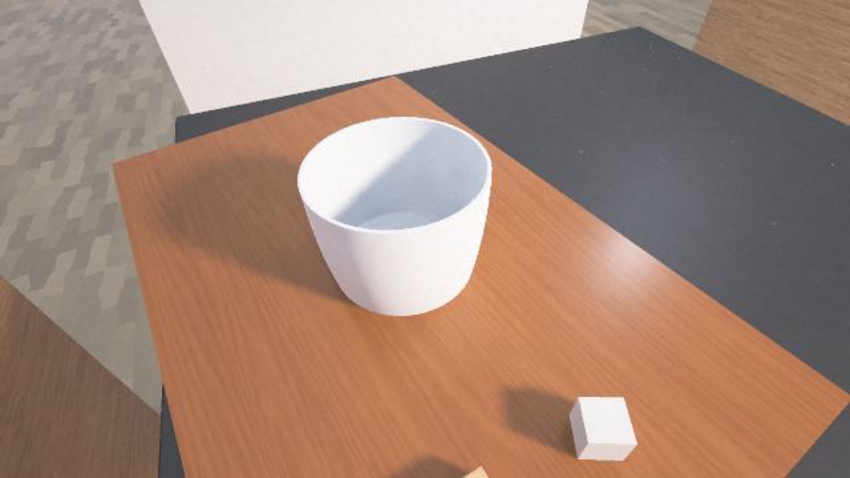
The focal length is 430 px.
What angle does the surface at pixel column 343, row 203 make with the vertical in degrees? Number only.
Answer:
6
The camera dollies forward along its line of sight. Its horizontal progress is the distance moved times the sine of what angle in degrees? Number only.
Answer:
45
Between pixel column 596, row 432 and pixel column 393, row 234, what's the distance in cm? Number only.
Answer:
16.1
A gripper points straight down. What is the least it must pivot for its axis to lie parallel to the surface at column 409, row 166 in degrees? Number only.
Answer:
4
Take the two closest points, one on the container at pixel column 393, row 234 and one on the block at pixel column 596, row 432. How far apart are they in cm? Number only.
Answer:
11.2
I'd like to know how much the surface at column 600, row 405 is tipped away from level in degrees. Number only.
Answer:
0
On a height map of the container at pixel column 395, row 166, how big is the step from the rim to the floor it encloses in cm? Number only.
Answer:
9.4
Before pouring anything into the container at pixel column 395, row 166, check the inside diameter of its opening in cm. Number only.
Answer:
13.0
